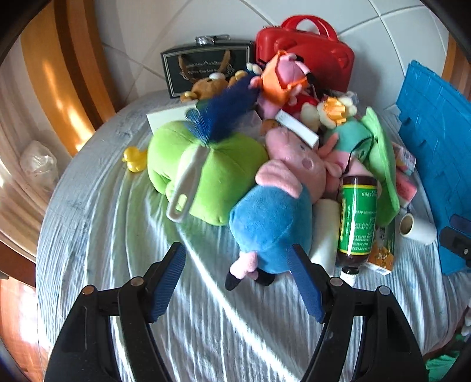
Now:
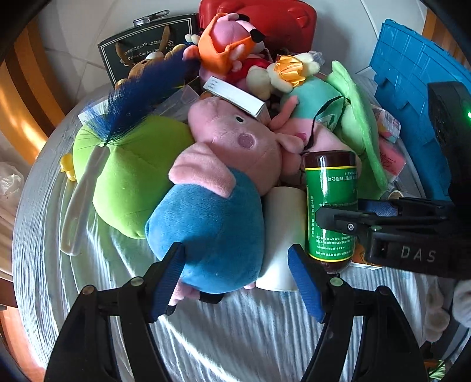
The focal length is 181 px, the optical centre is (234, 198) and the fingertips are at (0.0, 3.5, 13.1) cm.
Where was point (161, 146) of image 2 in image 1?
[247, 155]
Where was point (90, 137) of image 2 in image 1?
[178, 136]
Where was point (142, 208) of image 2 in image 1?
[229, 199]
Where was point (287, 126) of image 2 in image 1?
[330, 156]
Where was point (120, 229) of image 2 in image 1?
[201, 215]
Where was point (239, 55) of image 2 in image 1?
[297, 93]
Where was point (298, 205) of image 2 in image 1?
[335, 213]
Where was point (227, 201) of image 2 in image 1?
[298, 200]
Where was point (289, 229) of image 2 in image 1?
[328, 230]
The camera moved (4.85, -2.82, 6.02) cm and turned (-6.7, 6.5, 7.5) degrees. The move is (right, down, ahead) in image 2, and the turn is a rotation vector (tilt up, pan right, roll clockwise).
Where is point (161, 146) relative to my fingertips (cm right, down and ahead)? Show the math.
Same point in image 1: (247, 155)
Lens distortion: too large to triangulate
Depth by eye ≈ 14.2 cm
Right of the camera ≈ -6.3 cm
Down from the camera ≈ -4.5 cm
From the fingertips = (right, down, depth) - fingertips = (-6.3, -4.5, 14.2) - (0.0, 3.5, 13.1) = (-6.3, -8.0, 1.1) cm
If I closed now, would that point be between the fingertips? no
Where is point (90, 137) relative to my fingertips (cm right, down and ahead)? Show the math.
Same point in image 1: (178, 136)
Lens distortion: too large to triangulate
Depth by eye ≈ 14.8 cm
Right of the camera ≈ -16.3 cm
Down from the camera ≈ -7.0 cm
From the fingertips = (right, down, depth) - fingertips = (-16.3, -7.0, 14.8) - (0.0, 3.5, 13.1) = (-16.3, -10.5, 1.7) cm
If I closed now, would that point be between the fingertips? no
